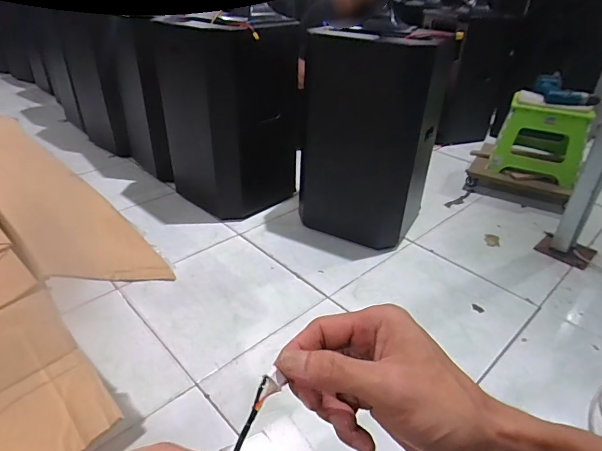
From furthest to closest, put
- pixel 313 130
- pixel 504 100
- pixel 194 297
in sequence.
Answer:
pixel 504 100 > pixel 313 130 > pixel 194 297

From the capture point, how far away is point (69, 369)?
1.423 ft

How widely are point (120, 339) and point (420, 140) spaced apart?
0.90m

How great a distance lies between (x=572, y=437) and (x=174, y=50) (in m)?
1.21

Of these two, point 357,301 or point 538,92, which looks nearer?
point 357,301

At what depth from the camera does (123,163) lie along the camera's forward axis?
1.75 meters

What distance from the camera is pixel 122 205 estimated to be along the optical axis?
145.9 cm

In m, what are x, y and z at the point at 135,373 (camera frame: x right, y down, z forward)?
(-0.347, 0.311, 0.857)

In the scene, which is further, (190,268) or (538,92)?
(538,92)

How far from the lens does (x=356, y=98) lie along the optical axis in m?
1.05

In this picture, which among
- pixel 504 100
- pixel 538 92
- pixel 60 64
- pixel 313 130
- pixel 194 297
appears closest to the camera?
pixel 194 297

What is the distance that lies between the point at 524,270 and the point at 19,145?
1311 mm

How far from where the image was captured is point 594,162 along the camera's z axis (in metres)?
1.11

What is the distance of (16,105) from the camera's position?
2221mm

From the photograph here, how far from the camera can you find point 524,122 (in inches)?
56.03

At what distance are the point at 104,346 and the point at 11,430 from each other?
0.54 meters

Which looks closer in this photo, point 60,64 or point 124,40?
point 124,40

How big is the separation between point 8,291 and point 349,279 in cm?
80.8

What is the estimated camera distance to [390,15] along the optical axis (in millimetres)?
1090

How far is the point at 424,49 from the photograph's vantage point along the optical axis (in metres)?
0.93

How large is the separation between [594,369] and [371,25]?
3.402ft

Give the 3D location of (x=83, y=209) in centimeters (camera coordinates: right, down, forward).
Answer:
(-36.8, -2.7, 68.8)

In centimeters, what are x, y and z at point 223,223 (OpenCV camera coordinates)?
(-25.9, -0.8, 136.2)
